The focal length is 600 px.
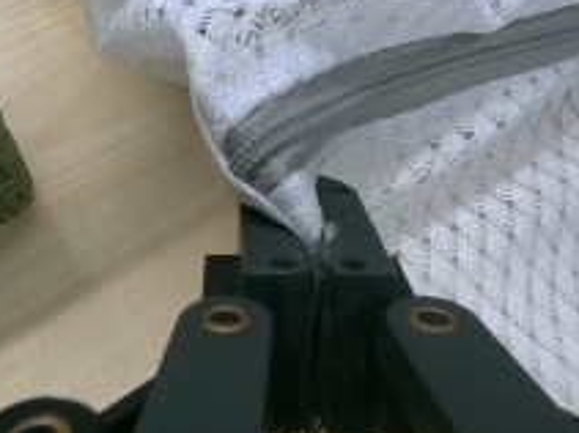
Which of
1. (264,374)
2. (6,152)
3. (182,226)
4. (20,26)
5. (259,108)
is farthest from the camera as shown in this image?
(20,26)

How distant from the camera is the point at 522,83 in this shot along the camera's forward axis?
0.160m

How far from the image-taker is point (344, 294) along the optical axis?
8.2cm

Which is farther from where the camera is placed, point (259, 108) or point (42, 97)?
point (42, 97)

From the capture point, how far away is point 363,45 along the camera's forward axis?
12.8cm

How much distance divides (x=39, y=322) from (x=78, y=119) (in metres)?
0.073

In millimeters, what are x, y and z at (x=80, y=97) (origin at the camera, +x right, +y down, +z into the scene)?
(-74, -42, 203)

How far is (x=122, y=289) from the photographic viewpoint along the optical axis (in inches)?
6.57

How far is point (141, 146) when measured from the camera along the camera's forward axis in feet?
0.637

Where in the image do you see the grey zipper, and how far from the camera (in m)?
[500,53], 0.155 m

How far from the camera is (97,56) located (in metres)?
0.214

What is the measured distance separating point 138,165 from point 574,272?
0.131 meters

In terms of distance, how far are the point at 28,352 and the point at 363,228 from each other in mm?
107

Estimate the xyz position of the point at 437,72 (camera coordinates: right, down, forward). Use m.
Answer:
(0.037, -0.036, 0.150)

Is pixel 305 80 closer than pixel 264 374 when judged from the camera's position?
No

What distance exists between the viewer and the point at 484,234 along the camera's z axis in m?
0.158

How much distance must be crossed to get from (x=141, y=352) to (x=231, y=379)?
0.341 feet

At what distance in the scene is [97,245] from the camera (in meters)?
0.173
